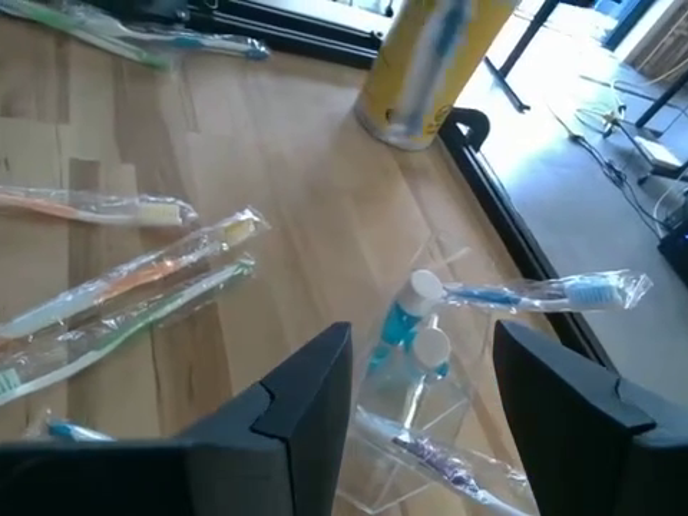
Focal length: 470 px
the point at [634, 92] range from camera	3940 mm.
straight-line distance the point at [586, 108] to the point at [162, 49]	3611 mm.
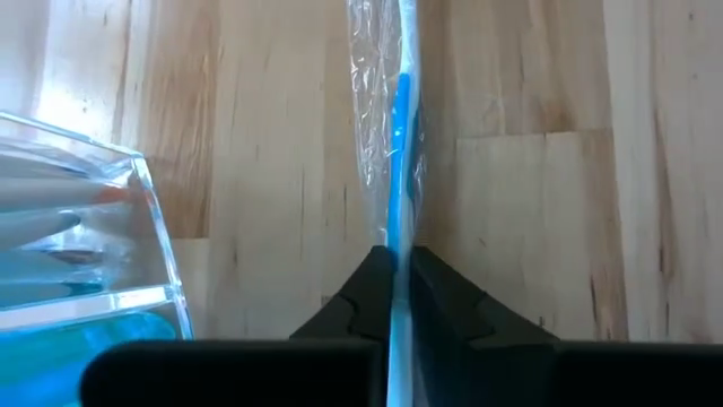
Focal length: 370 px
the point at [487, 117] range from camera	95 mm.
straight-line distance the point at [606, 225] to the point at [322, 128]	77 mm.
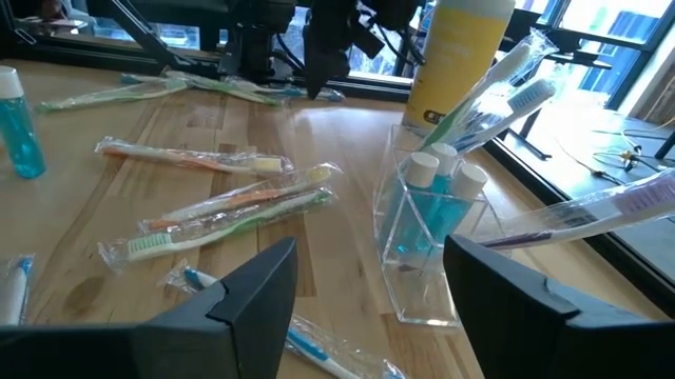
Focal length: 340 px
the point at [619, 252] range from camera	349 mm.
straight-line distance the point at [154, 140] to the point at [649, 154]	3986 mm.
